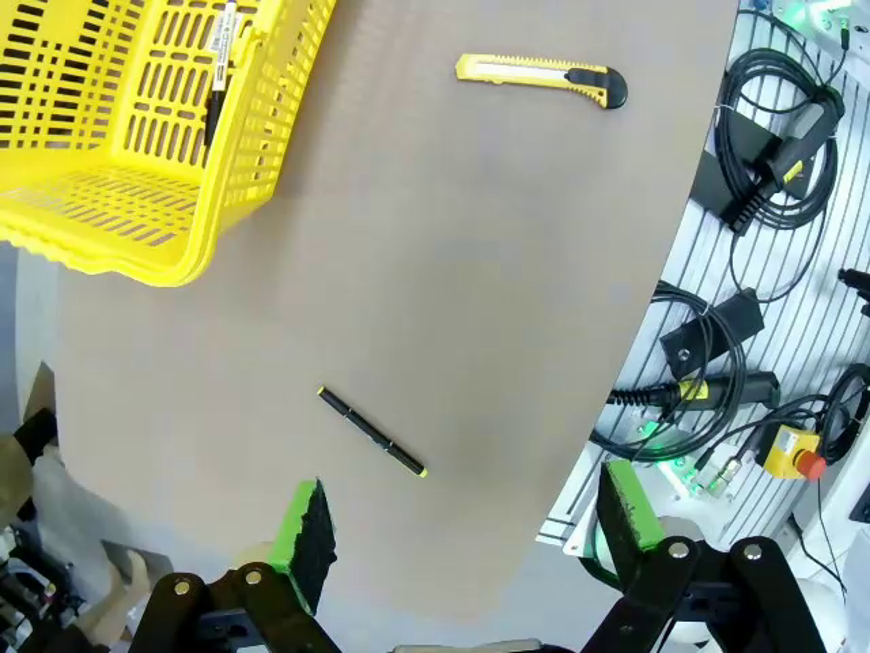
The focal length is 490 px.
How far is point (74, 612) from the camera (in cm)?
174.7
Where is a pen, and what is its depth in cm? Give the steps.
Position in the image: (343, 408)
Endpoints: (318, 390), (425, 475)
Size in the image = sqrt((425 - 318)**2 + (475 - 390)**2) = 137 px
Physical size ~ 13.5 cm
Depth = focal length * physical size / size in the image = 490 * 13.5 / 137 = 48.3 cm
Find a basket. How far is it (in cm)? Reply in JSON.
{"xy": [113, 187], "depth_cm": 32.4}
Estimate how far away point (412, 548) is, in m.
0.510
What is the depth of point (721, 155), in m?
0.496
